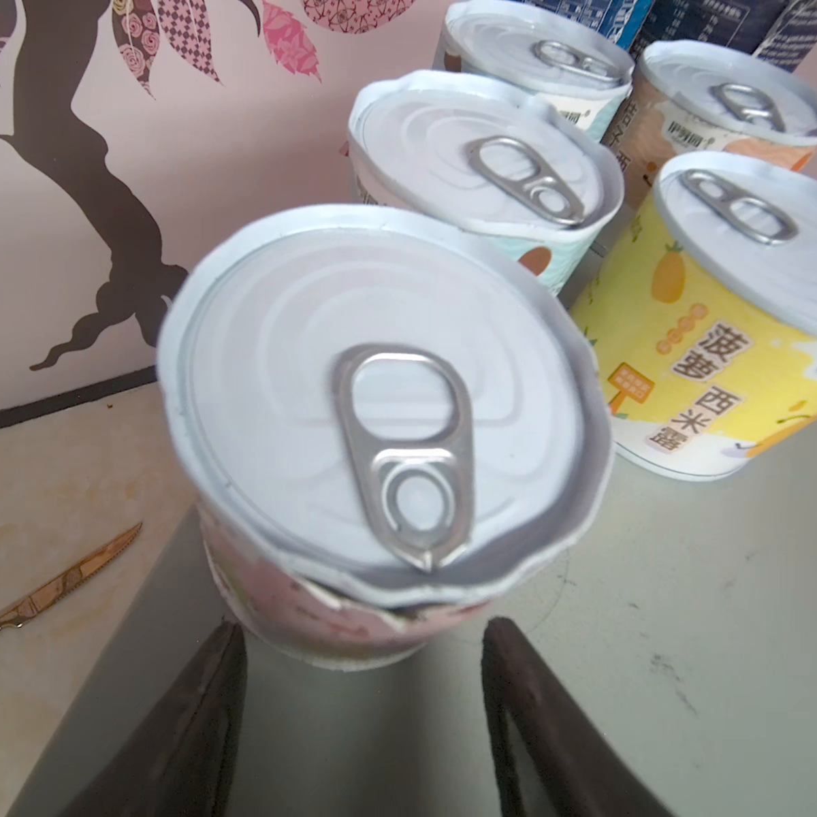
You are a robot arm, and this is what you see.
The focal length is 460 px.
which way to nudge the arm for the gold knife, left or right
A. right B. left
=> B.
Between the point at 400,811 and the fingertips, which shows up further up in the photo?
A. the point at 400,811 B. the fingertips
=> B.
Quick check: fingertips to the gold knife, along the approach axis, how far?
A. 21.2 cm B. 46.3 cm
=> A.
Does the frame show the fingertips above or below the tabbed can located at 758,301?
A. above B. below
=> B.
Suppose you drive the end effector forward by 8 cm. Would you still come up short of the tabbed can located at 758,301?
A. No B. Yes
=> A.
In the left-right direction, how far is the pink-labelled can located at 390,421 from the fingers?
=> 0.6 cm right
